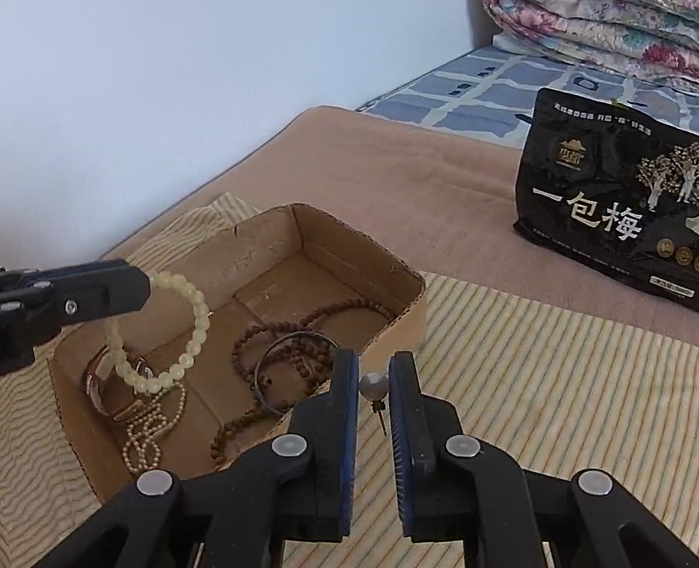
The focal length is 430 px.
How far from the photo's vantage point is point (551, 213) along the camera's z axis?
0.377m

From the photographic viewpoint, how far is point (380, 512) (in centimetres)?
24.3

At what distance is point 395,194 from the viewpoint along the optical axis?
0.494 meters

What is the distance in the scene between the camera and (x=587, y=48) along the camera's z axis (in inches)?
33.11

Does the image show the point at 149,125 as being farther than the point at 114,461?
Yes

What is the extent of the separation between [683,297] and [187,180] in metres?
0.597

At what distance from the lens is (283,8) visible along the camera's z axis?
54.4 centimetres

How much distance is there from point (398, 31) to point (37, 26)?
2.241ft

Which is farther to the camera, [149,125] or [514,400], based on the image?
[149,125]

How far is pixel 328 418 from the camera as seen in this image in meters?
0.088

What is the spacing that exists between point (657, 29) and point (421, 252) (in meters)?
0.905

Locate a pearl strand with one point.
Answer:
(151, 428)

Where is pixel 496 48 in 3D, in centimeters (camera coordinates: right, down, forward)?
(40.4, -64.4, 102.0)

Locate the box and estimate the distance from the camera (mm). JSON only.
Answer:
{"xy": [405, 316], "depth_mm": 278}

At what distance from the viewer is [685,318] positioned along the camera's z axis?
30.8cm

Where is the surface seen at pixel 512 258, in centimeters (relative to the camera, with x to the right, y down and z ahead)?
(15.5, -2.2, 39.3)

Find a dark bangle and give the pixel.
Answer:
(292, 365)

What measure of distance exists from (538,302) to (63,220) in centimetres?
50.9

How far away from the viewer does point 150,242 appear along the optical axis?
18.40 inches

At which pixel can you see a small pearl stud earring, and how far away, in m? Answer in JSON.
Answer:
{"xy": [375, 386], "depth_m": 0.118}

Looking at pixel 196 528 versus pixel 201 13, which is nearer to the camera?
pixel 196 528

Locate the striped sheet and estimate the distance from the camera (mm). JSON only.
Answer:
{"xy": [645, 393], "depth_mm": 264}
